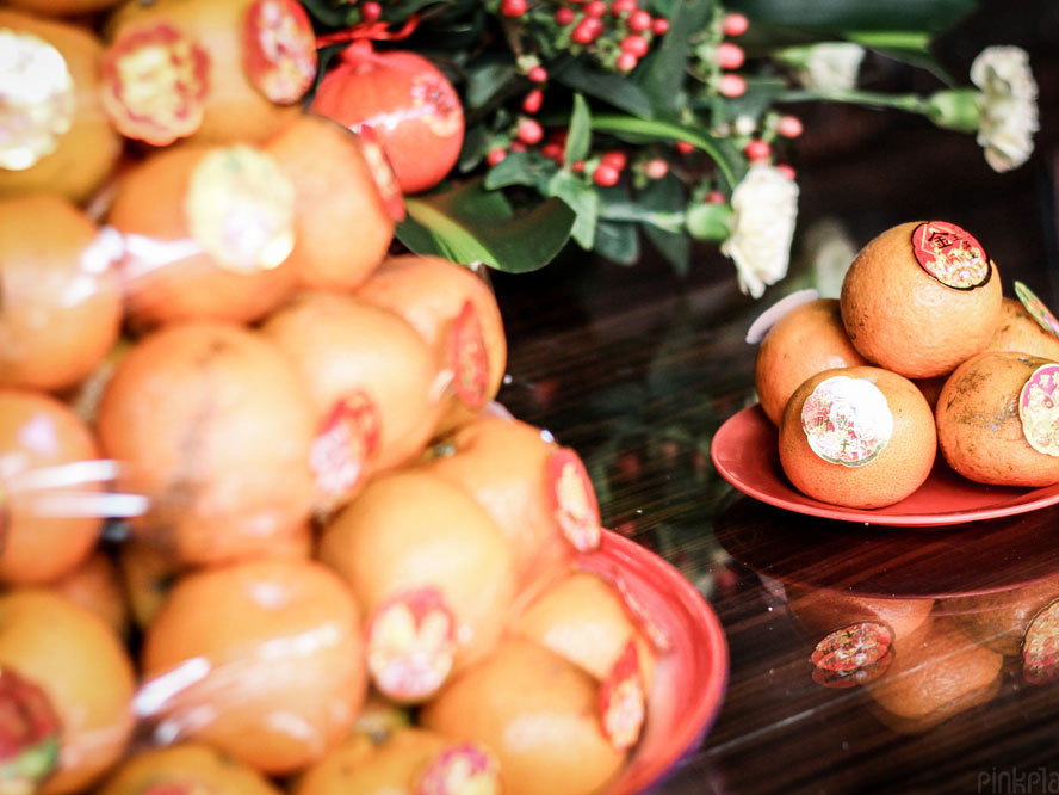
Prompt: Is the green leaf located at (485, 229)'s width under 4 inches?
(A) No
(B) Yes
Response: (B) Yes

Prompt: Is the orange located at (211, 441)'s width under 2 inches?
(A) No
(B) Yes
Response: (A) No

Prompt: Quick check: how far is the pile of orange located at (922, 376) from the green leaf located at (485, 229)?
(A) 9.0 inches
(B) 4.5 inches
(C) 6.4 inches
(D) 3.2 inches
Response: (A) 9.0 inches

